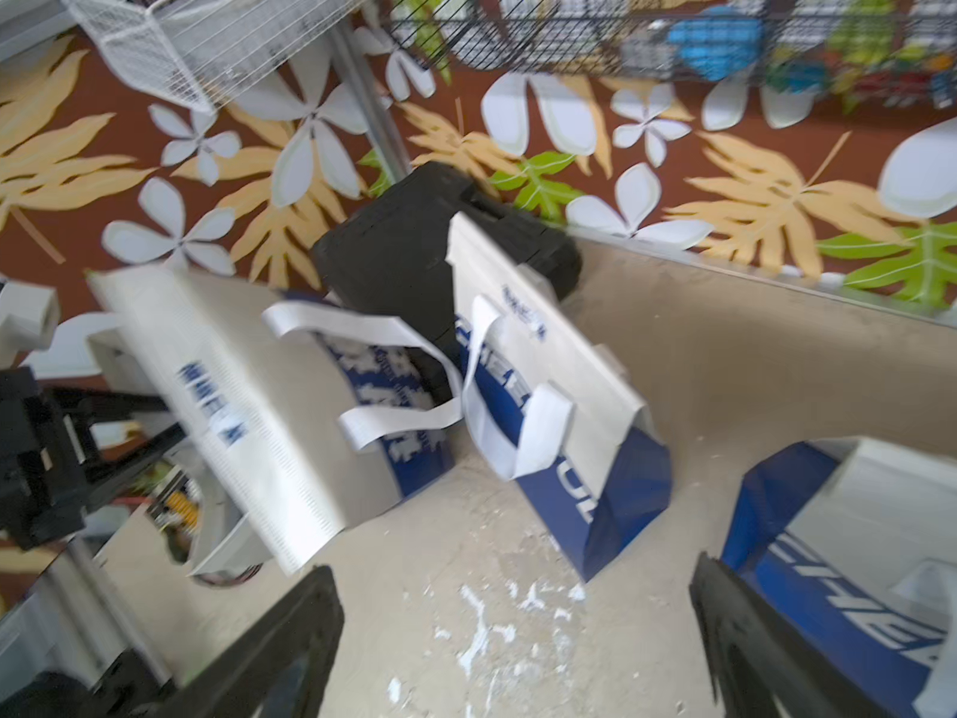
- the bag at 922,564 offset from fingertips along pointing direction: 5.9 cm
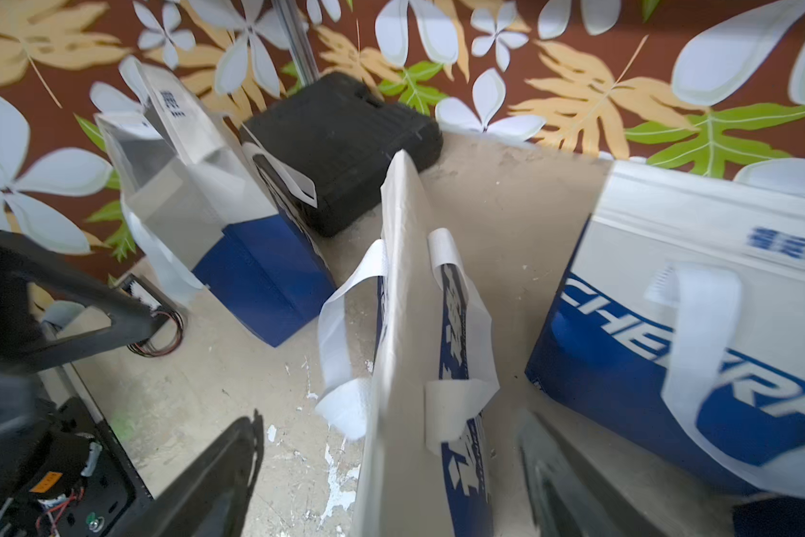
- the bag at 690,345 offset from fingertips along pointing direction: 8.1 cm
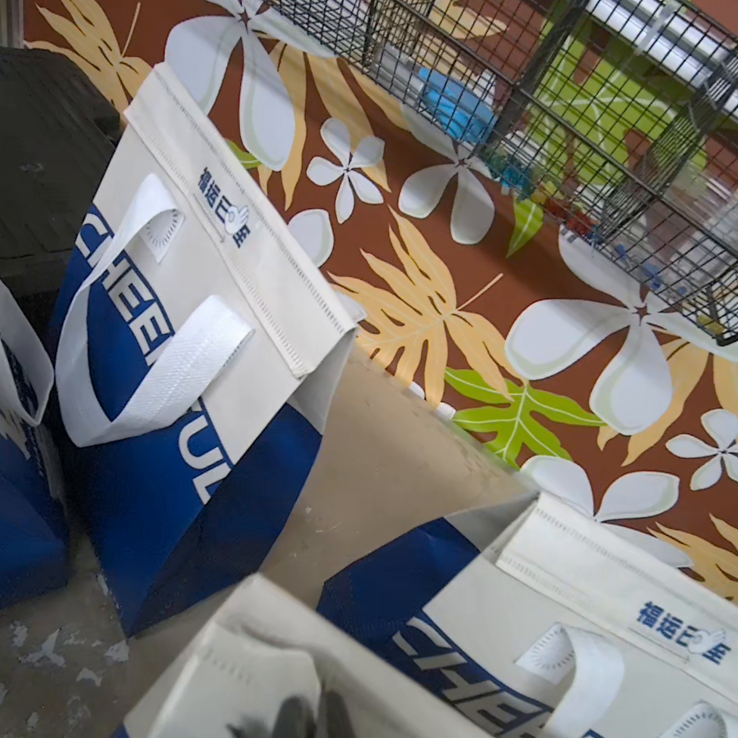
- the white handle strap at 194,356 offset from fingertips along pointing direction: 16.1 cm
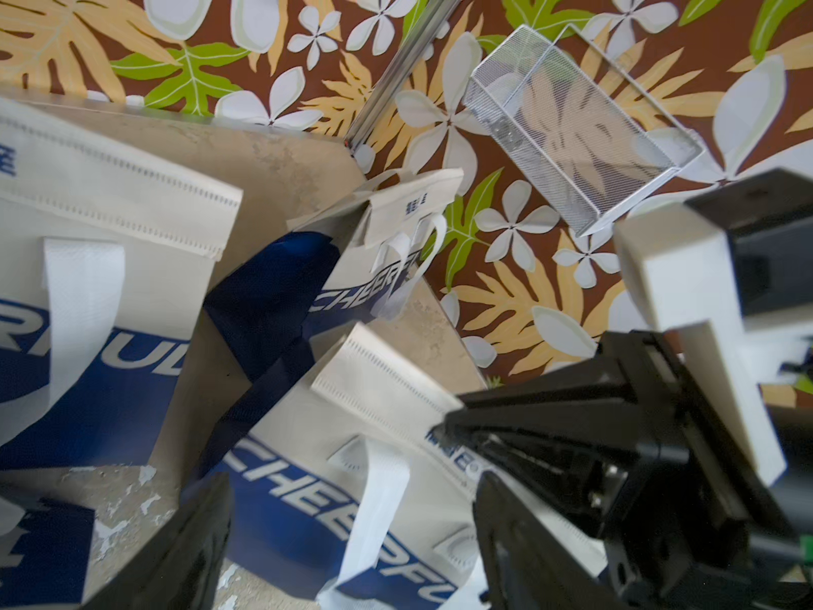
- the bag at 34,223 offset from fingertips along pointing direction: 6.7 cm
